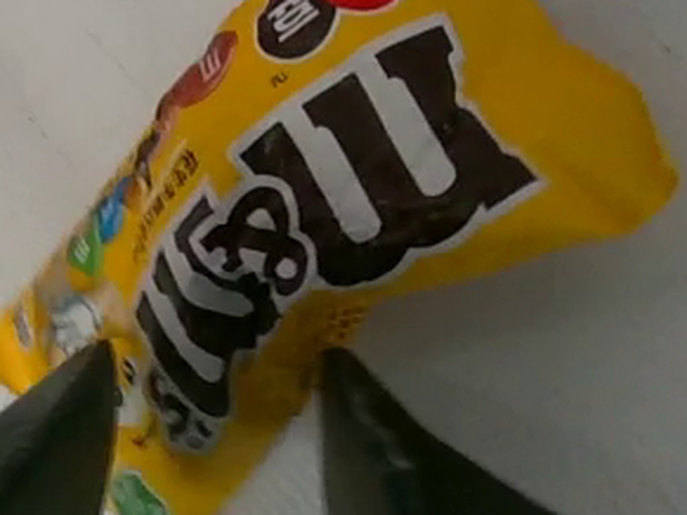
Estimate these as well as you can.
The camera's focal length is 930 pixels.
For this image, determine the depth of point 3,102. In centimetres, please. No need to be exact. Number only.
18
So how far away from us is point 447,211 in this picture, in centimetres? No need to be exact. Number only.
11
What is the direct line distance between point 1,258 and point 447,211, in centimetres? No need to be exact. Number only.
11
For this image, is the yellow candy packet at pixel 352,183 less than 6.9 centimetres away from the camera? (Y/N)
N
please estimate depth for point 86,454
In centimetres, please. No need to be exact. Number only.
12
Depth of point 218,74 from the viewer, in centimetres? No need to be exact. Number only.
12
